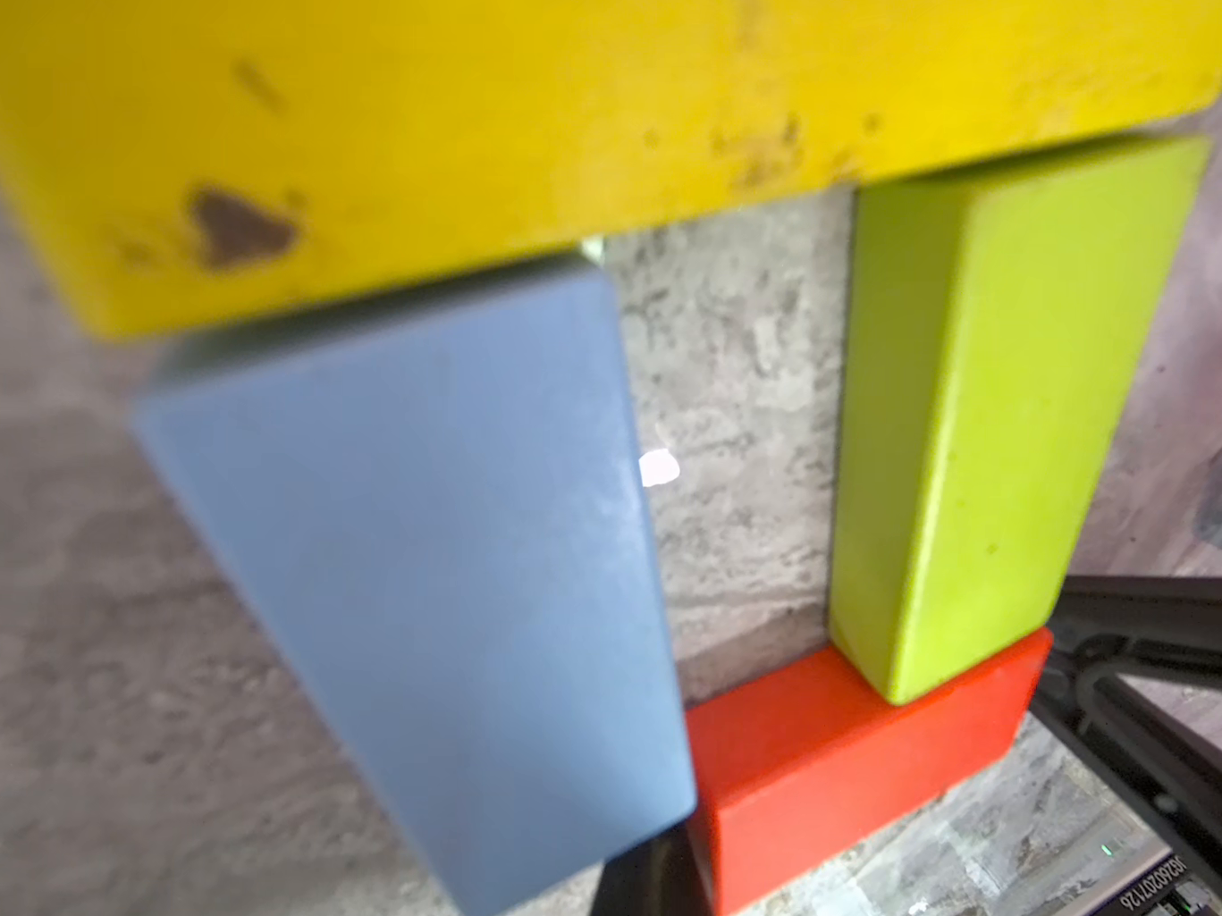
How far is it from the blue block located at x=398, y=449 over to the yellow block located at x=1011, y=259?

5.2 centimeters

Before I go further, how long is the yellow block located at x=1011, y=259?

6.0 centimeters

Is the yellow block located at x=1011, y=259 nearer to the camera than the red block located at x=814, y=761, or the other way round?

the yellow block

